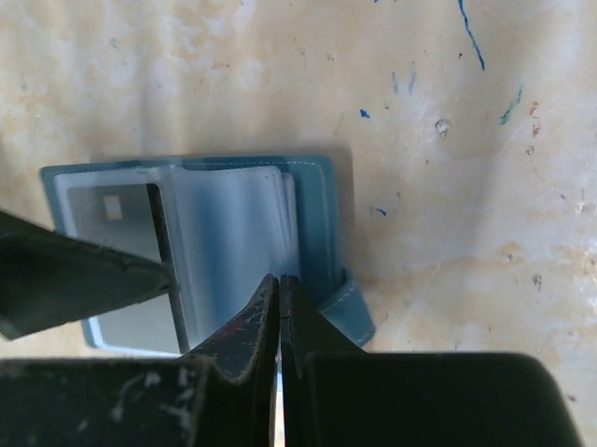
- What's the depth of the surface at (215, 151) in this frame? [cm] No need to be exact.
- Maybe 17 centimeters.
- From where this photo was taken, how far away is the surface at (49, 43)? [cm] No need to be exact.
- Close to 20 centimeters.
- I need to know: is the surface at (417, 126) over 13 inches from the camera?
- No
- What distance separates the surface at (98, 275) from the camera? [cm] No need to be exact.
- It's roughly 15 centimeters from the lens.
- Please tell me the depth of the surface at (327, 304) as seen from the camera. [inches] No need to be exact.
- The depth is 6 inches.
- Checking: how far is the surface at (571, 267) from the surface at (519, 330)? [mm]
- The distance is about 27 millimeters.
